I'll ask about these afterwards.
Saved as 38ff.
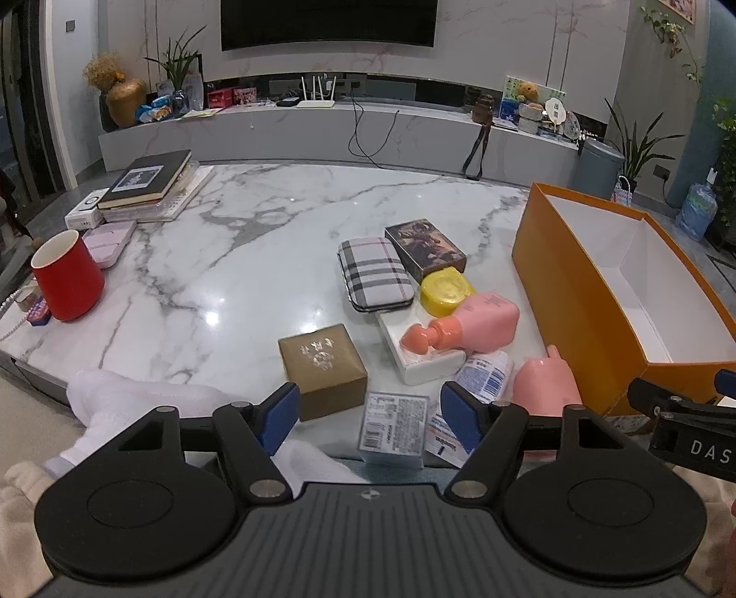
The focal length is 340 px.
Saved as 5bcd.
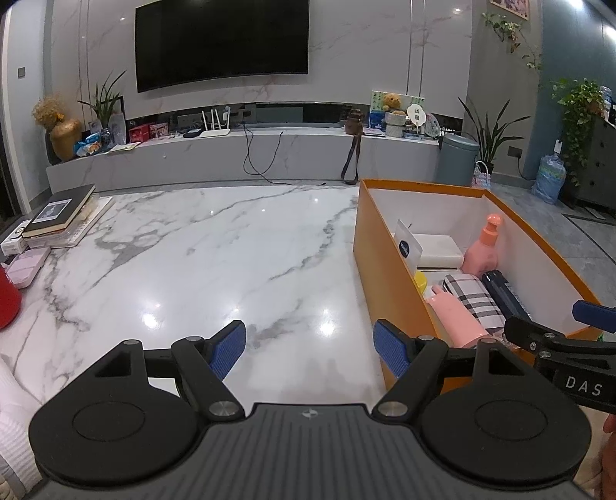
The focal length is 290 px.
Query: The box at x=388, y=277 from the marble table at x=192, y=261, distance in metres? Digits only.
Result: 0.291
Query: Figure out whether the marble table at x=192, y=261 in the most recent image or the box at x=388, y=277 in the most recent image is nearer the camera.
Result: box
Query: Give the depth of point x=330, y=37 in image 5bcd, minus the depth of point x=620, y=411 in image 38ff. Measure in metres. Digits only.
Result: 1.248
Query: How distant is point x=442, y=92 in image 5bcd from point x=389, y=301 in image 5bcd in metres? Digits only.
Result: 2.035
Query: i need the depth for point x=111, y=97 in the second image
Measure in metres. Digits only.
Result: 1.564
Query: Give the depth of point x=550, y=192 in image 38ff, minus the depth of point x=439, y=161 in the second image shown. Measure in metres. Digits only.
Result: -1.254
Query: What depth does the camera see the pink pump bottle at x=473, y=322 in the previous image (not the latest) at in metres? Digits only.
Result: 0.273
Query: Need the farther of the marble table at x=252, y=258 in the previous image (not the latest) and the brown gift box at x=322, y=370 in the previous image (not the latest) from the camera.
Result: marble table
